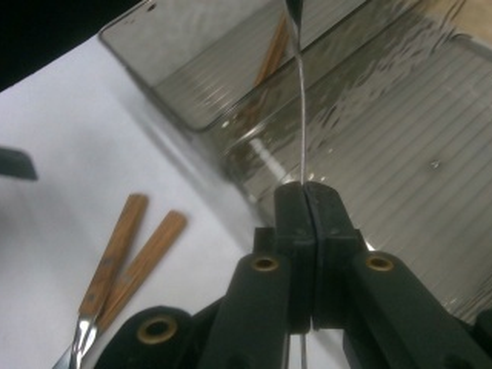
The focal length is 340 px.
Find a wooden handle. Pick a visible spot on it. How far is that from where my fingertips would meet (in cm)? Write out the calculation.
Where the fingertips would meet: pixel (299, 204), depth ≈ 11.2 cm
Wooden handle: pixel (125, 231), depth ≈ 25.9 cm
Ahead = object depth - fingertip depth = 25.9 - 11.2 = 14.7 cm
Right of the fingertips ≈ -12.4 cm
Down from the fingertips ≈ 3.0 cm
Total distance = √(ahead² + right² + down²) = √(14.7² + (-12.4)² + 3.0²) = 19.5 cm
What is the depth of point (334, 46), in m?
0.234
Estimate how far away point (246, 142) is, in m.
0.246
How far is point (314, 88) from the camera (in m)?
0.243
